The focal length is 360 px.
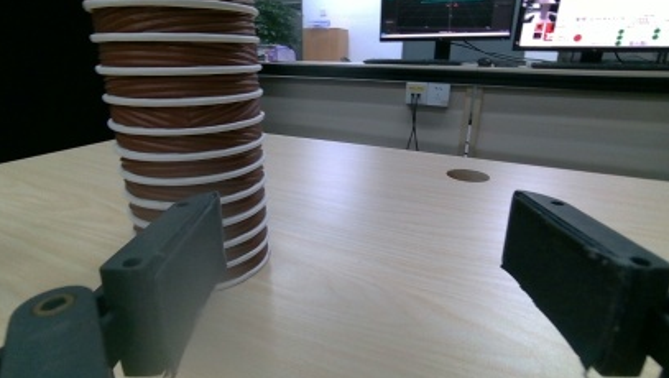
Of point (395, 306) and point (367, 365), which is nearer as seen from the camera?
point (367, 365)

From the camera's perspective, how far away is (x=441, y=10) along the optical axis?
1644mm

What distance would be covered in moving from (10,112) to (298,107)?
105.5 cm

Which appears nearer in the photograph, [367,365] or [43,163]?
[367,365]

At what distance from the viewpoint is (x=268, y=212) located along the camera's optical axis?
0.33 meters

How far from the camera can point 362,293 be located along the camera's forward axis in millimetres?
214

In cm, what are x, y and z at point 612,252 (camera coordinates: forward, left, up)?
(6.8, -5.3, -1.2)

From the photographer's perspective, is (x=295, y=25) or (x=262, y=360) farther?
(x=295, y=25)

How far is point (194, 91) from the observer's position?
0.583 feet

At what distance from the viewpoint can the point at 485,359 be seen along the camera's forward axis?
6.69 inches

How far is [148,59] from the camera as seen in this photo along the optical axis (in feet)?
0.55

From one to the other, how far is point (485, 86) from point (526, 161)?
330 millimetres

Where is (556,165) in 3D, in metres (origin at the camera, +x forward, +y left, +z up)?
(1.321, -0.824, 0.089)

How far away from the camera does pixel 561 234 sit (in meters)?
0.08

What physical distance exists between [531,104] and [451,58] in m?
0.62

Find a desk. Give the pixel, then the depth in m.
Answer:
(421, 252), 0.260 m

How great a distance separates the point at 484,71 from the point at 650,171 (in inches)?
25.46

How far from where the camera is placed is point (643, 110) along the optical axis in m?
1.16
